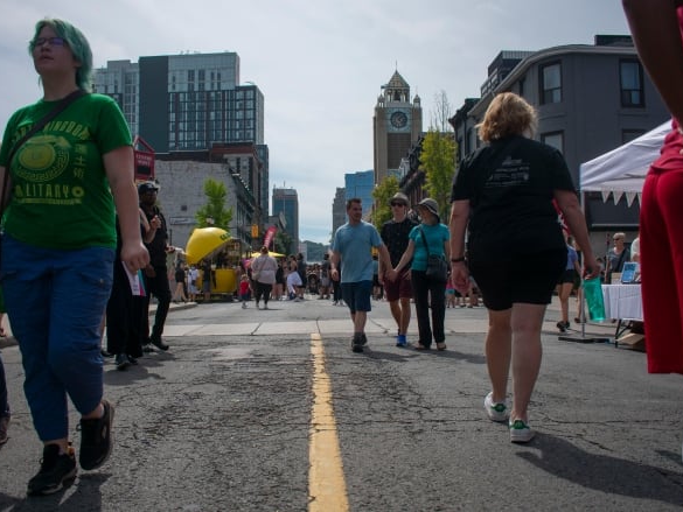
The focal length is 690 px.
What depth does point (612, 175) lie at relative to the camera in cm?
868

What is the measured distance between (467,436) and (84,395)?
6.21 ft

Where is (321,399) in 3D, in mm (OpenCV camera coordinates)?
(-131, 947, 4526)

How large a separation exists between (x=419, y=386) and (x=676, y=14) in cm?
371

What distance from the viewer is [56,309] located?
106 inches

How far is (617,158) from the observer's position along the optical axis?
8.69 meters

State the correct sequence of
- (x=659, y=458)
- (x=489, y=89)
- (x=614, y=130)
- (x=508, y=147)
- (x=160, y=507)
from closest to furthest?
(x=160, y=507), (x=659, y=458), (x=508, y=147), (x=614, y=130), (x=489, y=89)

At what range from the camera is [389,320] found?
12.9m

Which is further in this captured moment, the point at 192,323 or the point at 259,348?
the point at 192,323

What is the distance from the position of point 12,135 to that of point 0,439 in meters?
1.58

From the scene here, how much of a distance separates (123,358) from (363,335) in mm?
2510

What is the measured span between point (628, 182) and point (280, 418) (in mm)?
6638

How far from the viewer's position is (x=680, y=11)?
1.75 meters

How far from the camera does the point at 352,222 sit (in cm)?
835

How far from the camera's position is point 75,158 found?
280cm

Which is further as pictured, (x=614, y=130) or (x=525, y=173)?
(x=614, y=130)

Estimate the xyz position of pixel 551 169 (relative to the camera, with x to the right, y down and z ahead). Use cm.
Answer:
(114, -47, 373)

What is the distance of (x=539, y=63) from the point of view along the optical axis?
118ft

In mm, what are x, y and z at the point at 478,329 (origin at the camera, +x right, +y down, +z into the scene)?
(2054, 1107, 10359)

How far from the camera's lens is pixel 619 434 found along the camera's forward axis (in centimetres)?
365

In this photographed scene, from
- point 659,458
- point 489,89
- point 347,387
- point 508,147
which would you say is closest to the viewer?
point 659,458

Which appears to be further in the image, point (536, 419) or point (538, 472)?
point (536, 419)

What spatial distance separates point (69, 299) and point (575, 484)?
7.06 ft
